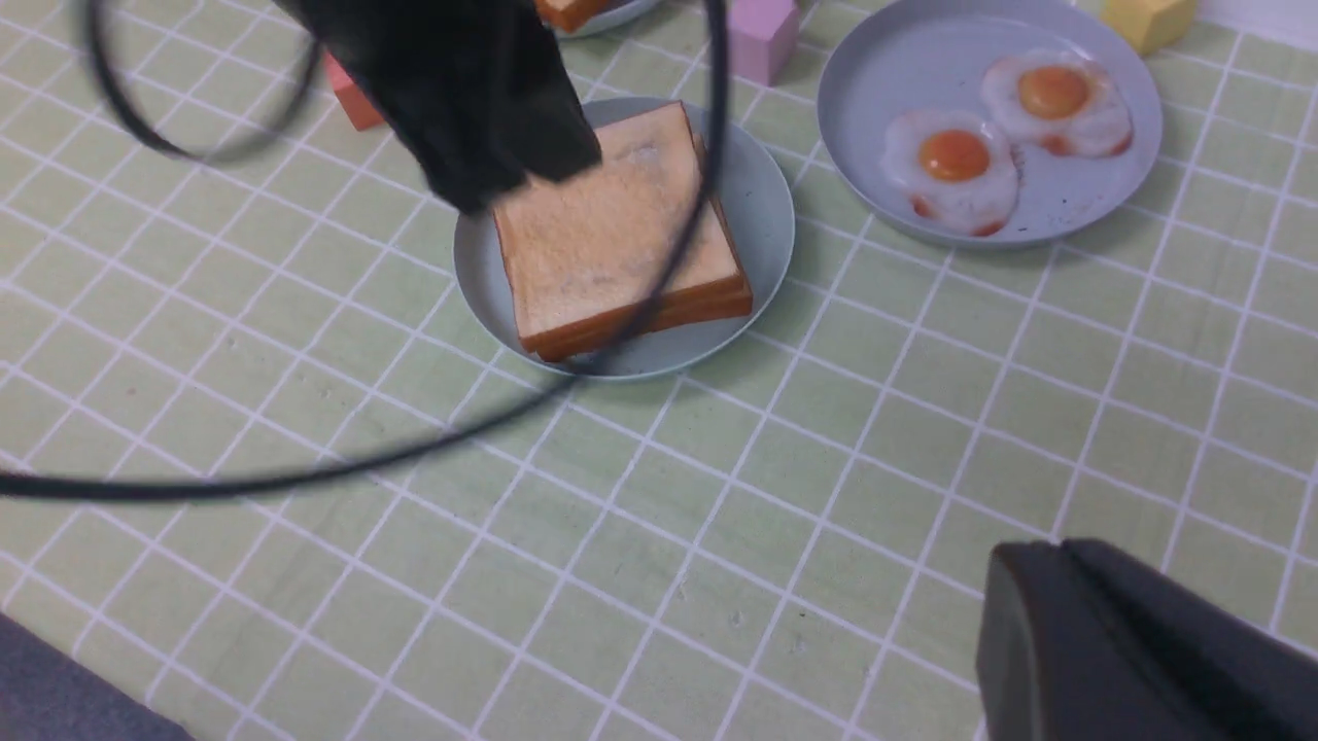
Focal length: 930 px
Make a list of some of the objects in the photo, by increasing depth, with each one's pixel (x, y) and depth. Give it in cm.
- toast bread slice: [580, 254]; 47.2 cm
- fried egg: [958, 171]; 51.9 cm
- gray plate: [755, 195]; 52.9 cm
- fried egg: [1063, 103]; 53.4 cm
- gray plate: [908, 54]; 56.8 cm

